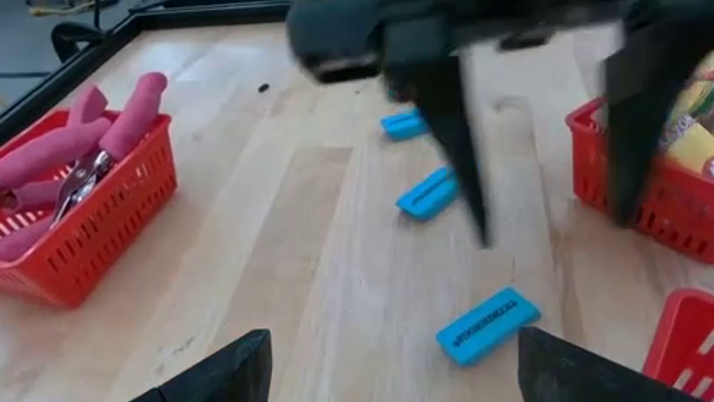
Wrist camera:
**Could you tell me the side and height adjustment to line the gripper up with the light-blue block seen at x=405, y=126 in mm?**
right by 35, up by 32

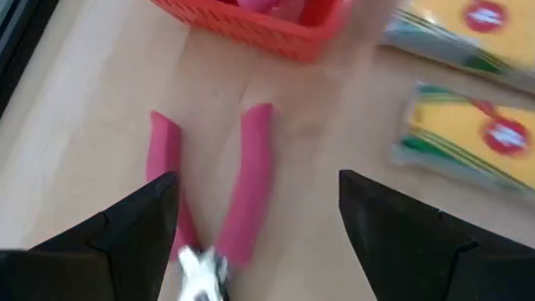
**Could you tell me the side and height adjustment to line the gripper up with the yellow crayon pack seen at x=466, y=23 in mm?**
right by 88, up by 50

